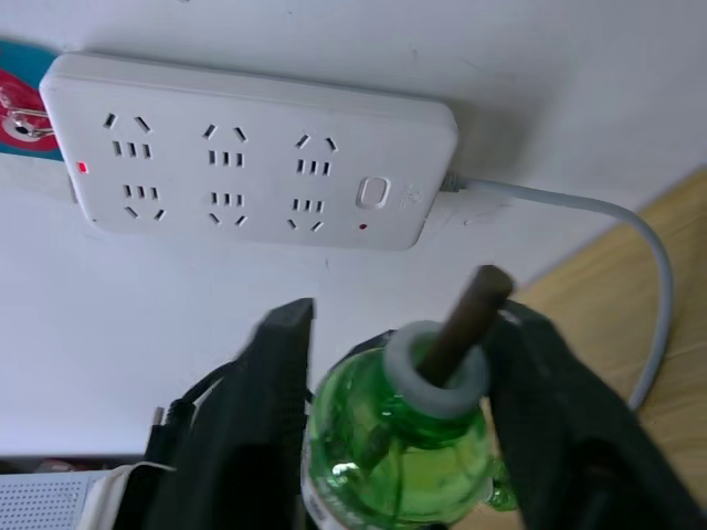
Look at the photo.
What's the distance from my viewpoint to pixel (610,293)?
The depth is 12.6 inches.
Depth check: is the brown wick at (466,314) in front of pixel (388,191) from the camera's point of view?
yes
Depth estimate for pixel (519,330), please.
It's about 3.0 inches away.
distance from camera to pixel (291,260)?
Looks like 15.5 inches.
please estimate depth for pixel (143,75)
I'd estimate 7.9 inches.
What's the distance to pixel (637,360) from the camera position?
11.6 inches or so.
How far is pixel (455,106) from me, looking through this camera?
I'd say 9.7 inches.
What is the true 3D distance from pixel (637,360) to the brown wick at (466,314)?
approx 11.5 inches
